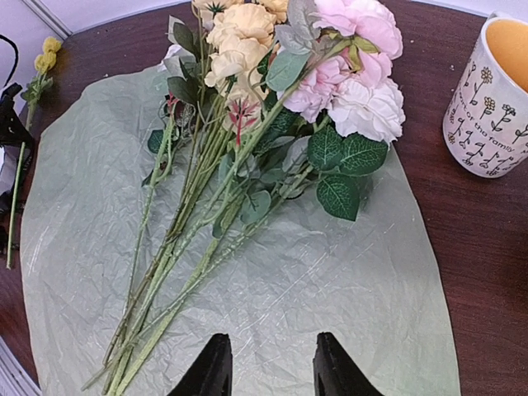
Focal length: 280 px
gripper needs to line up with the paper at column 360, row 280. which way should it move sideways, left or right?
right
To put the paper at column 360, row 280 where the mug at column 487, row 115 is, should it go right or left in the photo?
right
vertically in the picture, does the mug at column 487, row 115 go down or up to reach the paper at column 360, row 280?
down
